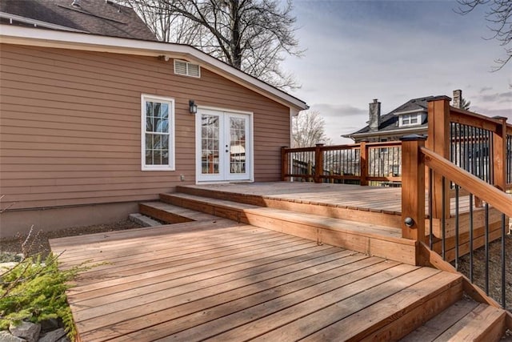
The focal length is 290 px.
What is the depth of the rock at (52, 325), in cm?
180.4
